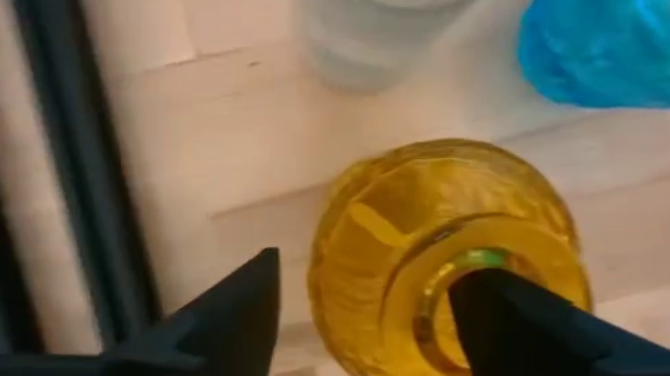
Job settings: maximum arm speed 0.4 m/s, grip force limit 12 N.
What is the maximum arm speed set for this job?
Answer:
0.4 m/s
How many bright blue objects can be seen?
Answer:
One
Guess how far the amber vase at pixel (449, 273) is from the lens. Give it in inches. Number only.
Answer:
3.8
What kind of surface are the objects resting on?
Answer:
They are on a pale, wood-look surface.
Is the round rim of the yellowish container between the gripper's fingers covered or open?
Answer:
The rim is open, with no lid on it.
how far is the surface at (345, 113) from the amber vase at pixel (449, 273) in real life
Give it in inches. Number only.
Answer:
4.3
